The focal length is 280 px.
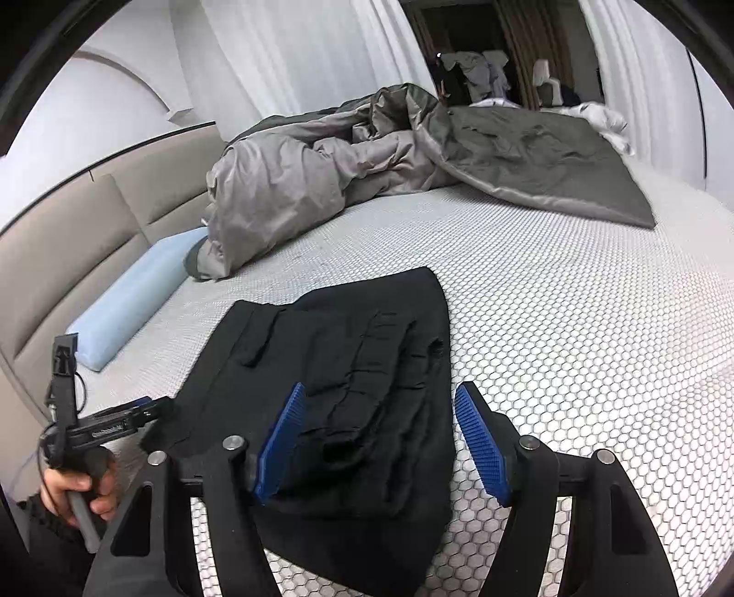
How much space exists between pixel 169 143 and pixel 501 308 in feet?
5.799

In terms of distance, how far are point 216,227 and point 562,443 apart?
0.698 meters

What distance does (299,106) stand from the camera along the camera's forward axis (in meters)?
1.276

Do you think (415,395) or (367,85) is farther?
(367,85)

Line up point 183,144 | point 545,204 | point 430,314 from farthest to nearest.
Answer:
1. point 183,144
2. point 545,204
3. point 430,314

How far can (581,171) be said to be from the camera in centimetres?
40.6

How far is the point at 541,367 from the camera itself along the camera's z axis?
0.685 ft

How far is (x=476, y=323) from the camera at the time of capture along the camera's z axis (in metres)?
0.275

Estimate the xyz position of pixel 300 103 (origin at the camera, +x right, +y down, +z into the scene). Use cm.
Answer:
(-45.6, -125.7, 126.1)

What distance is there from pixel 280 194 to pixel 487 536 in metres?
0.684

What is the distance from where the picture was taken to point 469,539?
13.0 centimetres

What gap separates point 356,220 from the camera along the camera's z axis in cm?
65.7

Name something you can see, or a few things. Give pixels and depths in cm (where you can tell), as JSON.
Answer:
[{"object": "pale blue pillow", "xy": [138, 298], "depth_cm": 62.2}, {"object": "padded beige headboard", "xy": [82, 229]}, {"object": "crumpled grey duvet", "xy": [320, 183], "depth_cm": 63.2}]

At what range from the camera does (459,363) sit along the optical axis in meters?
0.243

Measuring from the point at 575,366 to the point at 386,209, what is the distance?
57.3cm

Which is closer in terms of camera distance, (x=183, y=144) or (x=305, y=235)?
(x=305, y=235)

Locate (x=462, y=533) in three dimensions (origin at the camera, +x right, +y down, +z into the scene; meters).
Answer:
(0.054, 0.139, 0.135)

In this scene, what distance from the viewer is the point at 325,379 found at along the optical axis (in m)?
0.231
